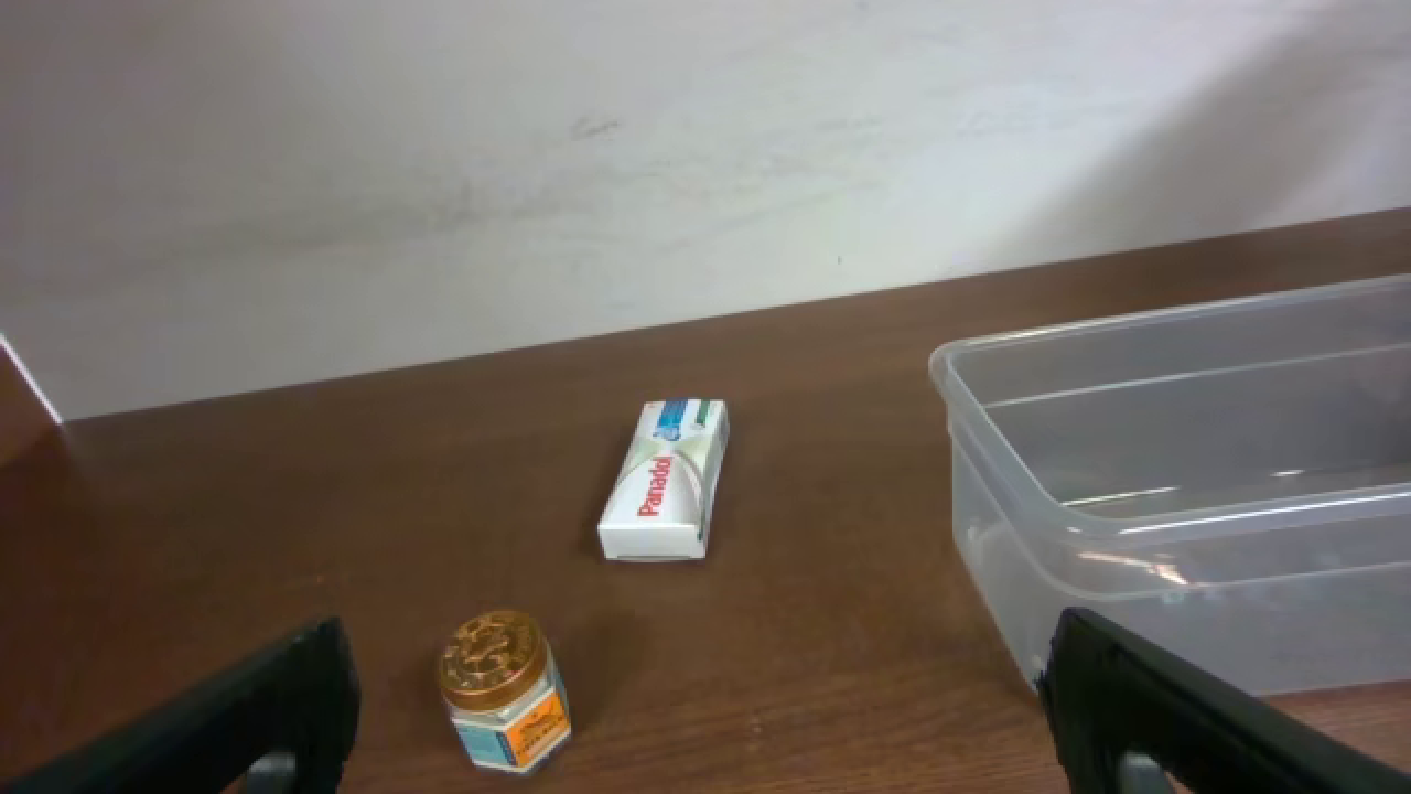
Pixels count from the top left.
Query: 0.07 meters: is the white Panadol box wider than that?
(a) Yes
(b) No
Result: (b)
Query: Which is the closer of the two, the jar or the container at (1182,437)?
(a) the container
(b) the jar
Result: (b)
